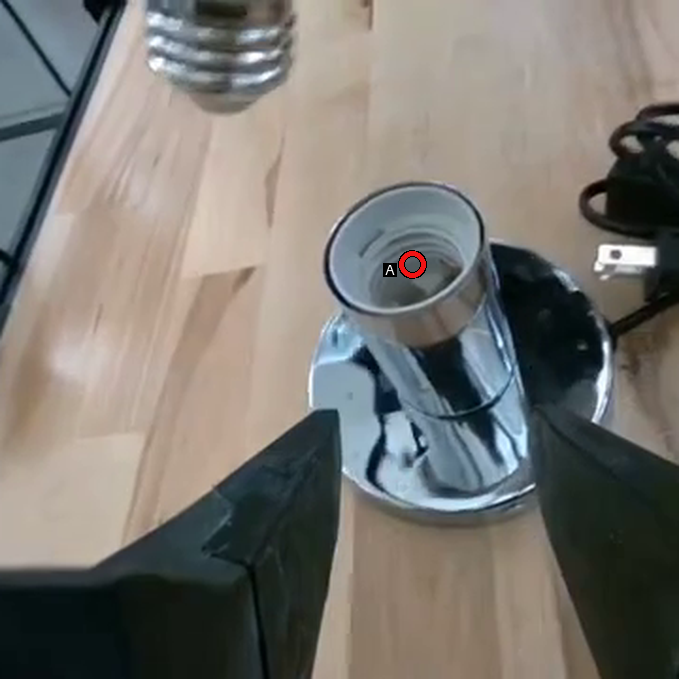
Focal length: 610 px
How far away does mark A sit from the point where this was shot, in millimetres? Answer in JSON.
{"estimate_mm": 134}

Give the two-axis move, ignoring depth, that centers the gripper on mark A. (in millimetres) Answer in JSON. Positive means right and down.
{"right_mm": -4, "down_mm": -24}

